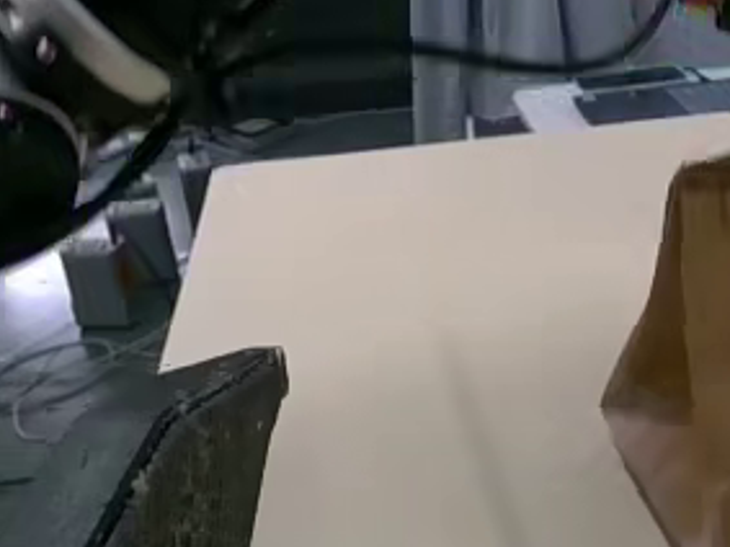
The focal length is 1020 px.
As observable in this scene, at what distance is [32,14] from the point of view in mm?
311

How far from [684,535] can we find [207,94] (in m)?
0.213

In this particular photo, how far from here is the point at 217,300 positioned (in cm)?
56.1

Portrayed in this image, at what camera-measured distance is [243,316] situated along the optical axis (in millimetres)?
542

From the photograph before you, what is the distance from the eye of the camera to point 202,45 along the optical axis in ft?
1.056

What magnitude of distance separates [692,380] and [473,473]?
0.391 feet

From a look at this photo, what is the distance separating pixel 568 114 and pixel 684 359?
0.885 m

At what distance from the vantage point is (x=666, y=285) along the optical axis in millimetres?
320

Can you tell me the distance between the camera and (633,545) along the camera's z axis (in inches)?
13.79

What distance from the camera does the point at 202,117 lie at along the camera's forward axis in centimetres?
33.8

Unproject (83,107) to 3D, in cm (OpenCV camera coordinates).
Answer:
(-8.3, -5.0, 32.3)

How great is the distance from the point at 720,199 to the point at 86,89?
0.648ft

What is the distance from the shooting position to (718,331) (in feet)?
1.016

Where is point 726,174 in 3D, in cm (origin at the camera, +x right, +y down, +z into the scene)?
(11.4, -3.2, 31.1)

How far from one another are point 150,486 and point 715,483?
0.873 feet

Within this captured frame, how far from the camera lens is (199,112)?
1.105 feet

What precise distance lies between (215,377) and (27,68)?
25.1cm

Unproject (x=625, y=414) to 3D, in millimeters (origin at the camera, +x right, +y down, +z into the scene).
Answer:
(96, 52, 367)
